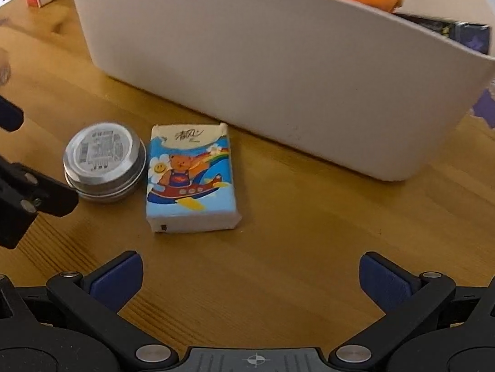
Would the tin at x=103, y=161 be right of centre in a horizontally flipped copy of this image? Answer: yes
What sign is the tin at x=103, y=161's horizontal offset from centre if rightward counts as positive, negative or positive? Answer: negative
